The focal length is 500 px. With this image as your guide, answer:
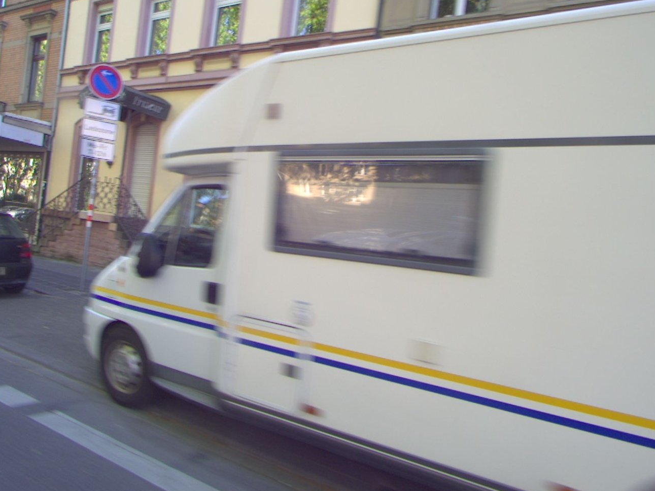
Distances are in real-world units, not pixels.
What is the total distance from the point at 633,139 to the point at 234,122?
229cm

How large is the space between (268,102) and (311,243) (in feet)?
3.10

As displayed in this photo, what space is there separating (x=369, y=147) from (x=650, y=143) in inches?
50.9

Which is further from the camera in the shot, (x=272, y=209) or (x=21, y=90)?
(x=21, y=90)

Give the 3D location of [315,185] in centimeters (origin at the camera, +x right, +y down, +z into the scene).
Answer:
(-8, -36, 315)

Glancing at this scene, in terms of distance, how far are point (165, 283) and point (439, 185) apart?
2271 millimetres

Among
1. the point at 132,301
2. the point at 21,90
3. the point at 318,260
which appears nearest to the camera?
the point at 318,260

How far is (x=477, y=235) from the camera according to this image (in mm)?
2673

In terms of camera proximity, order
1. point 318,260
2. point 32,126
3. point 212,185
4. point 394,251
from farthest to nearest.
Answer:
1. point 32,126
2. point 212,185
3. point 318,260
4. point 394,251

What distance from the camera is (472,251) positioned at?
265cm

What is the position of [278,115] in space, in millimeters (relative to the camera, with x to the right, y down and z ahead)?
(-315, -795, 3169)

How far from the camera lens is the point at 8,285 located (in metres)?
7.51

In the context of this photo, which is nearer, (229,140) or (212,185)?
(229,140)

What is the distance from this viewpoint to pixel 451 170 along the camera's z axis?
2.81m

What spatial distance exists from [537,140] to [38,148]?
55.5 ft

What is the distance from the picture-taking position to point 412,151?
108 inches

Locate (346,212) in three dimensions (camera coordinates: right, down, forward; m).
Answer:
(0.11, -0.20, 3.06)

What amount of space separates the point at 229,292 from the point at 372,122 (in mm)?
1453

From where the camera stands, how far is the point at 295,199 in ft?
10.5

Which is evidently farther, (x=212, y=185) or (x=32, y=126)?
(x=32, y=126)

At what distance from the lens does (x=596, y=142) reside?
7.79 feet

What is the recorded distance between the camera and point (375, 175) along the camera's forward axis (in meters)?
2.99

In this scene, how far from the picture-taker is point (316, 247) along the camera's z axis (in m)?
3.07
